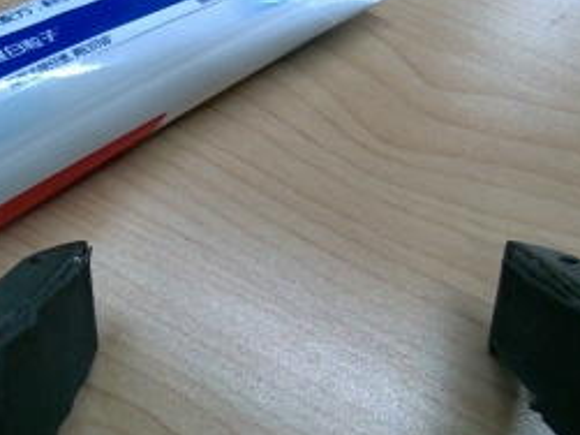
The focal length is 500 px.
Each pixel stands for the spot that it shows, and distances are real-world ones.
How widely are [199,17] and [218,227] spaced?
0.164ft

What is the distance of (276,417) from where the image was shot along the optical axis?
9.6 centimetres

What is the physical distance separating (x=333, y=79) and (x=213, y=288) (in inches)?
2.73

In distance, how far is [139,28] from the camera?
0.11 metres

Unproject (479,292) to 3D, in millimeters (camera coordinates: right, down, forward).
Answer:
(41, 16, 112)

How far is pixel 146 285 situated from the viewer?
10.8cm

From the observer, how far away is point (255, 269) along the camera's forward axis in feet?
0.37

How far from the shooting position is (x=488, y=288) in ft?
0.37

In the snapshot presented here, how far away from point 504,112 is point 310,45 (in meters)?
0.06

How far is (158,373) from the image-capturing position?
9.8cm

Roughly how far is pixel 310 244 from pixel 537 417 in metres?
0.06

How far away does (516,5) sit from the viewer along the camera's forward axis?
0.16 meters

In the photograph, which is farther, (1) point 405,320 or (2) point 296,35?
(2) point 296,35

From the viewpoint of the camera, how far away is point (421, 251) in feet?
0.38

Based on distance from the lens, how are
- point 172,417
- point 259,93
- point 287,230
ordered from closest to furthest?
point 172,417
point 287,230
point 259,93

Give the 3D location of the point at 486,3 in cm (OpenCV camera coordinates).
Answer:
(6.0, -6.5, 16.2)

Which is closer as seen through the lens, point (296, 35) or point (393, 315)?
point (393, 315)

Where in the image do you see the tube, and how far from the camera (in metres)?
(24,91), 0.097 metres
